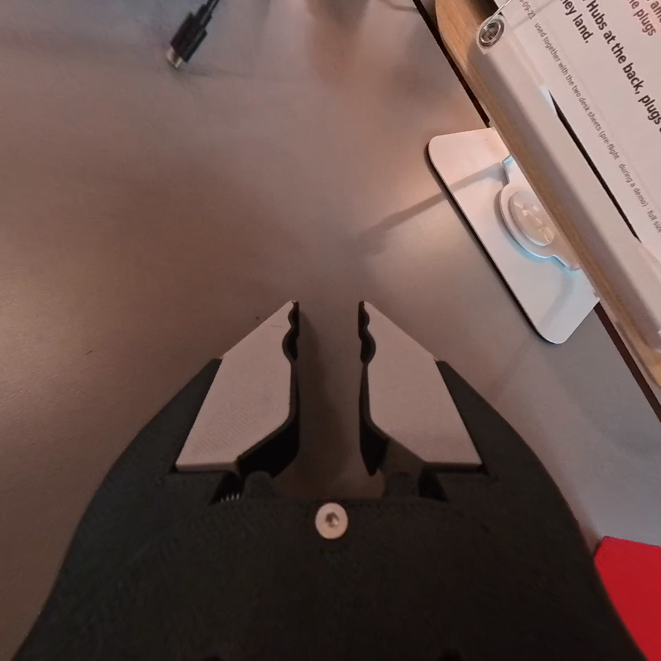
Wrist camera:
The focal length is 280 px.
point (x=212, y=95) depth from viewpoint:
18cm
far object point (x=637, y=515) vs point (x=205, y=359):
Point (x=637, y=515)
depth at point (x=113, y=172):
14cm
